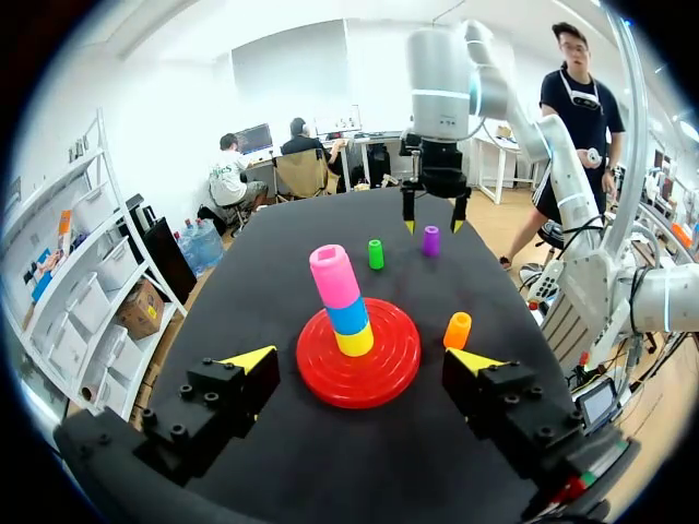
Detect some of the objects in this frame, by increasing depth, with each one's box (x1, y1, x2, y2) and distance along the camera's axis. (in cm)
- pink cylinder: [309, 245, 360, 309], 20.7 cm
- red round plate: [296, 298, 420, 408], 25.0 cm
- orange cylinder: [443, 312, 472, 350], 26.4 cm
- yellow cylinder: [335, 323, 374, 357], 26.6 cm
- green cylinder: [368, 239, 384, 270], 42.2 cm
- purple cylinder: [423, 226, 440, 257], 44.6 cm
- beige office chair: [273, 150, 339, 202], 192.0 cm

